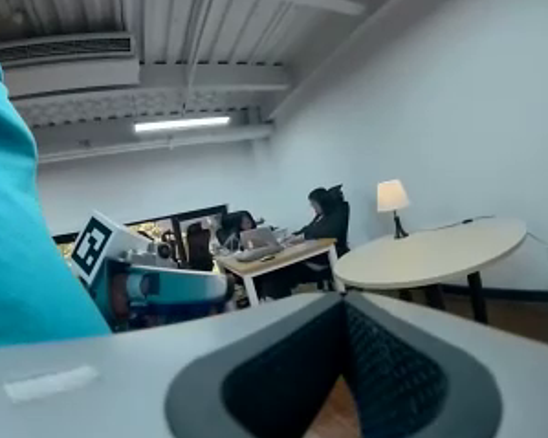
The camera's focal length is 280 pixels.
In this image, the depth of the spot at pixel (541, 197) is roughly 54.6 in.
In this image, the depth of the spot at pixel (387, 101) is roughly 101.6 in.
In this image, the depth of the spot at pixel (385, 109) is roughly 103.7 in.
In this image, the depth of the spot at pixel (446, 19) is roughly 65.6 in.
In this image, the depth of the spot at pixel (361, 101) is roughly 116.1 in.
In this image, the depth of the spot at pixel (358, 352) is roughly 4.2 in.
